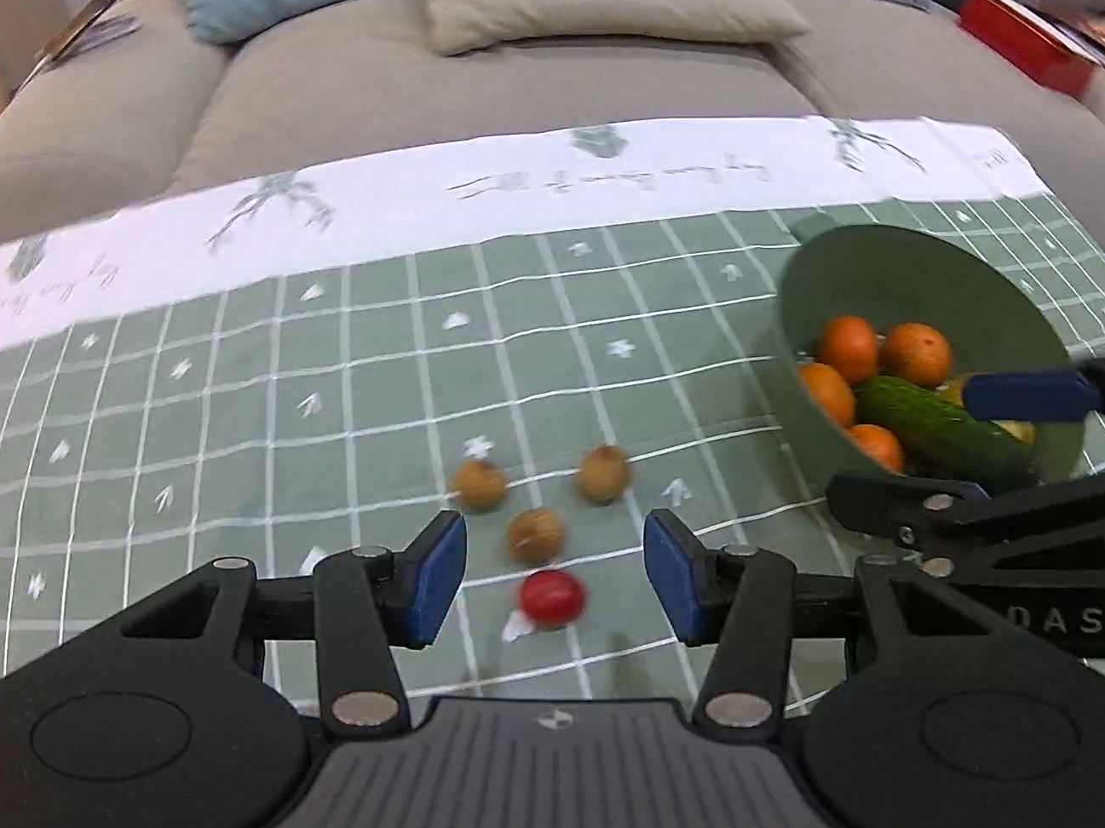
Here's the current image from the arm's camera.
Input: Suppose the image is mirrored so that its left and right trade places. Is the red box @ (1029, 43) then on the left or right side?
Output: Left
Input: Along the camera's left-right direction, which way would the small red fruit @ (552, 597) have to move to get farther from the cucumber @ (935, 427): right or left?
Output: Left
